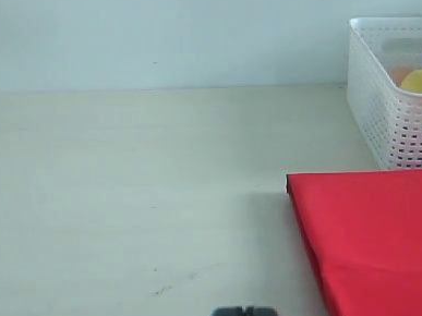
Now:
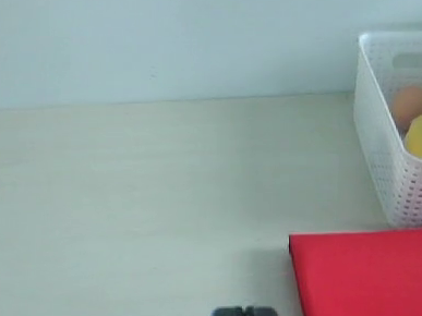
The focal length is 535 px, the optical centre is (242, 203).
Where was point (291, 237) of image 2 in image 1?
[289, 175]
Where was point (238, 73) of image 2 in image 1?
[236, 61]
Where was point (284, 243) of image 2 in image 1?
[282, 188]
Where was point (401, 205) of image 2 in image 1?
[396, 149]
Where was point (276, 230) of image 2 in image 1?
[274, 180]
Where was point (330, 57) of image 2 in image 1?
[324, 46]
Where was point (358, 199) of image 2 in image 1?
[354, 158]
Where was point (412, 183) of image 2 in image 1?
[406, 122]
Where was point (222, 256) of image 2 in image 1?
[222, 198]
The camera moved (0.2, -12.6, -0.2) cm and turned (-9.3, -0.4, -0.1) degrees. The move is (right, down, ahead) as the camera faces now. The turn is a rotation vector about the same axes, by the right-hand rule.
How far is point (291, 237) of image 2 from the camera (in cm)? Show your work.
Same point in image 1: (289, 175)
Lens distortion: small
With the camera's turn undone = (289, 175) rotated by (9.3, 0.4, 0.1) degrees = (294, 86)
Parallax in y = 86 - 237 = -151 px
Pixels from centre = 86 - 203 = -117 px
Depth = (focal length × move down - pixels from centre × move ahead) / parallax = (535 × (-12.6) - (-117) × (-0.2)) / (-151) = (-6741 - 23.4) / (-151) = -6764.4 / (-151) = 44.8 cm
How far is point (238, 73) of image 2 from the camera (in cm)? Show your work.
Same point in image 1: (236, 61)
Lens distortion: small
With the camera's turn undone = (236, 61) rotated by (9.3, 0.4, 0.1) degrees = (240, -37)
Parallax in y = -37 - 73 = -110 px
Pixels from centre = -37 - 203 = -240 px
Depth = (focal length × move down - pixels from centre × move ahead) / parallax = (535 × (-12.6) - (-240) × (-0.2)) / (-110) = (-6741 - 48) / (-110) = -6789 / (-110) = 61.7 cm
